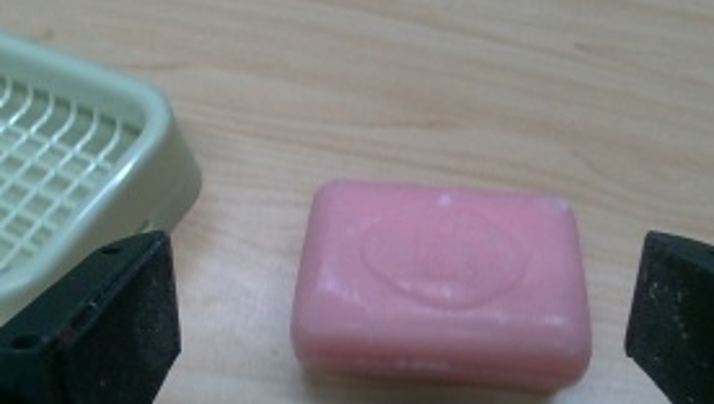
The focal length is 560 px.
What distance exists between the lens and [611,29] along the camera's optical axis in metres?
0.25

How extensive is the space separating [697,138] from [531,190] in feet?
0.24

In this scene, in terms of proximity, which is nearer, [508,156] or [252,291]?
[252,291]

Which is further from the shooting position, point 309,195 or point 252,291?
point 309,195

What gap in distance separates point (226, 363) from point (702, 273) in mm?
125

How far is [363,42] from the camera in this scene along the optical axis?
24.5 centimetres

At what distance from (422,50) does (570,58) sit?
0.203 ft

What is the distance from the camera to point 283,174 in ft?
0.66

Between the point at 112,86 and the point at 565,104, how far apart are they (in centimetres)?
16.5

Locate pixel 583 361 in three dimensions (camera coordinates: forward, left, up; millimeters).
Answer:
(137, -56, -40)

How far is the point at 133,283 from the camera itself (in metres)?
0.08

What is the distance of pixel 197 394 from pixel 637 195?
16.0 cm

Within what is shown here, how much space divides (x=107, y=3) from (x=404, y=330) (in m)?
0.21

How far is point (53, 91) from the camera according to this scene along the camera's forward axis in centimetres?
19.4

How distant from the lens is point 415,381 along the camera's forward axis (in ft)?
0.52

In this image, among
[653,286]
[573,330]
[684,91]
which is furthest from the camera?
[684,91]

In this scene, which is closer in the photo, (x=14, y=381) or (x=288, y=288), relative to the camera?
(x=14, y=381)

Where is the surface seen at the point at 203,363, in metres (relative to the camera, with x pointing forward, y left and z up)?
(0.160, 0.045, -0.047)

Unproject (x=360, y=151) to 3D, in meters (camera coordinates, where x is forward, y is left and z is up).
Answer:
(0.209, -0.001, 0.018)

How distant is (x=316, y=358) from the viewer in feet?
0.47

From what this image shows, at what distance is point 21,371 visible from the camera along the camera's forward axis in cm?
6.0

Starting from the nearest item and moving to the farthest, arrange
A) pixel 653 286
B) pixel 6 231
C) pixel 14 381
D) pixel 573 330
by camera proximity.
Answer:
1. pixel 14 381
2. pixel 653 286
3. pixel 573 330
4. pixel 6 231

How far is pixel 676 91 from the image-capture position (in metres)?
0.23
